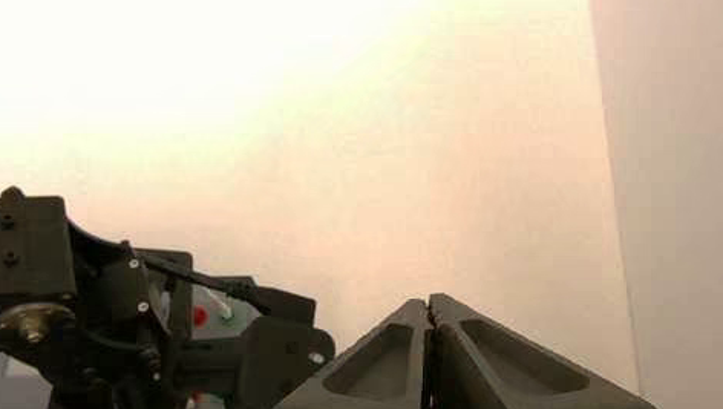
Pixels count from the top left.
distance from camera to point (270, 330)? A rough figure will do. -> 32 cm
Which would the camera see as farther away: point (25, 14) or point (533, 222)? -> Point (25, 14)
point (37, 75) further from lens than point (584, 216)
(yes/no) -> Yes
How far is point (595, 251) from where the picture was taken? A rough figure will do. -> 60 cm
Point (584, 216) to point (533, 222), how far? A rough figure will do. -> 5 cm
